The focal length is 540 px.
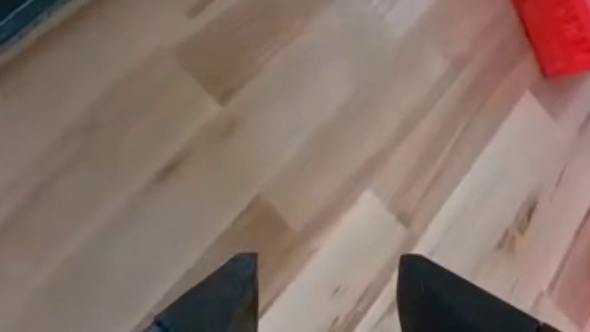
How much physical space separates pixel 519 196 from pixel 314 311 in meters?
0.17

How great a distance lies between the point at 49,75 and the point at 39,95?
0.01m

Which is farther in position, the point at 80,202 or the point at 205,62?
the point at 205,62

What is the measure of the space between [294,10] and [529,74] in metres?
0.18

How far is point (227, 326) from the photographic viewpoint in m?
0.07

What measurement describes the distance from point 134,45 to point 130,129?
43 millimetres

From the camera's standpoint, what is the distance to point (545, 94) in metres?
0.39

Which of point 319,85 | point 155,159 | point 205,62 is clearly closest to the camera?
point 155,159

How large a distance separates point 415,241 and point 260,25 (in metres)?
0.15

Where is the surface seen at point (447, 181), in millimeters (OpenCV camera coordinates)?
(94, 10, 335)

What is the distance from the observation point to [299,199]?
29.2 centimetres

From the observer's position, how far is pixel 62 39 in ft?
0.85

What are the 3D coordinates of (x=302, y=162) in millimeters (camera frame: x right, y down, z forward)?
(4, -2, 297)

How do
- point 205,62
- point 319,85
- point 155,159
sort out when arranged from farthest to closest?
1. point 319,85
2. point 205,62
3. point 155,159

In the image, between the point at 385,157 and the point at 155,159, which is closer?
the point at 155,159

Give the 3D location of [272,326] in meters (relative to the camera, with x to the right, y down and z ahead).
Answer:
(-0.012, 0.082, 0.272)

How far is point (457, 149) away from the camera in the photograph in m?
0.34

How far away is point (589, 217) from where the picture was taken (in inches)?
14.89

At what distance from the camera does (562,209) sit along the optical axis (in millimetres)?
369

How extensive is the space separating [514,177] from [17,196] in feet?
0.96

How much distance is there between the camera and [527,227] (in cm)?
35.3

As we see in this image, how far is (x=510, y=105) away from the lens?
369mm

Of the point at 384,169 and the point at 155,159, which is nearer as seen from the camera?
the point at 155,159
